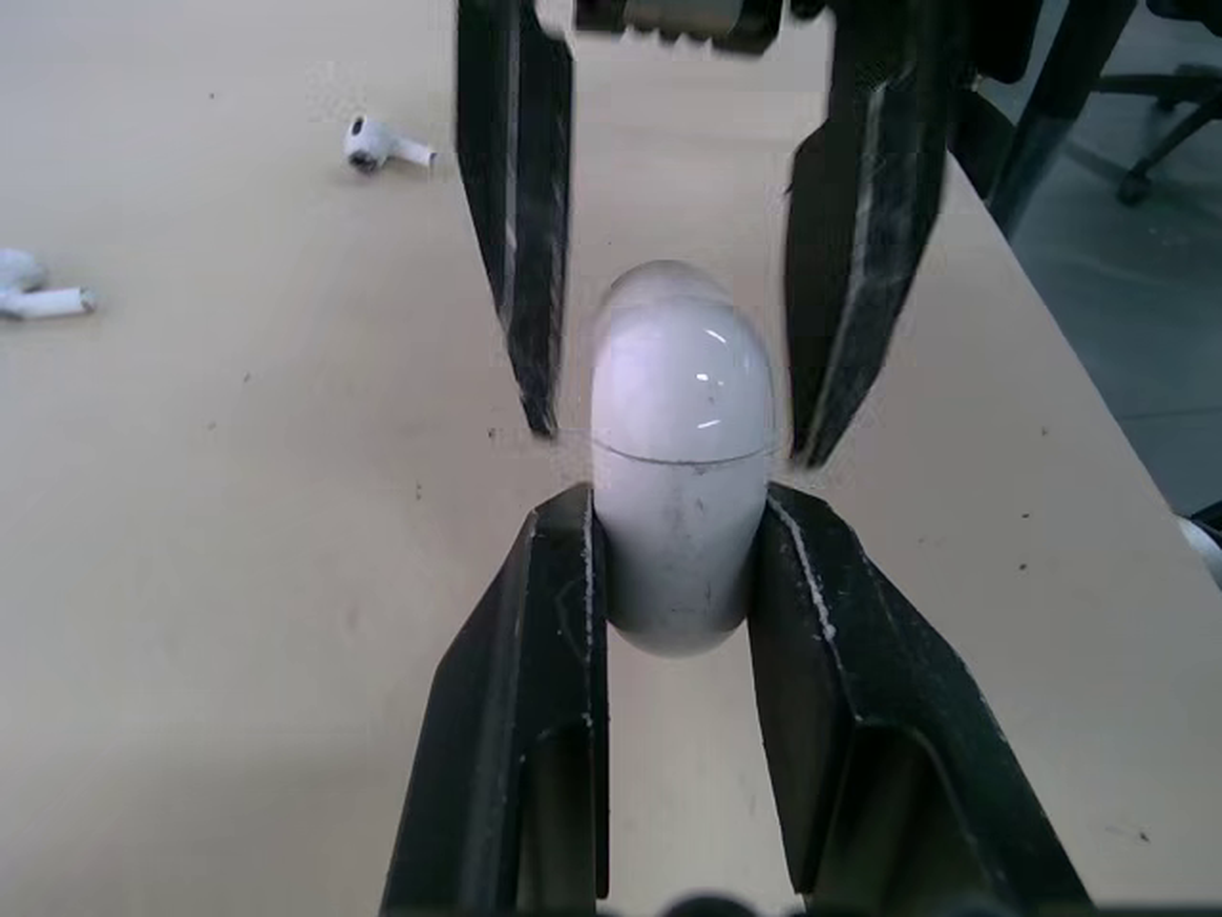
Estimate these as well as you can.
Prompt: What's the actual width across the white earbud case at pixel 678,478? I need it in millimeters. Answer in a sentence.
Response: A grasp on the white earbud case at pixel 678,478 requires a jaw opening of about 19 millimeters.

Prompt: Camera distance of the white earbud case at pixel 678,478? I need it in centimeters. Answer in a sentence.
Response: The estimated depth of the white earbud case at pixel 678,478 from the camera is 7.4 centimeters.

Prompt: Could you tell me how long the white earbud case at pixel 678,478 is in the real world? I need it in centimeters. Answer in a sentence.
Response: Judging from the image, the white earbud case at pixel 678,478 is about 4.4 centimeters long.

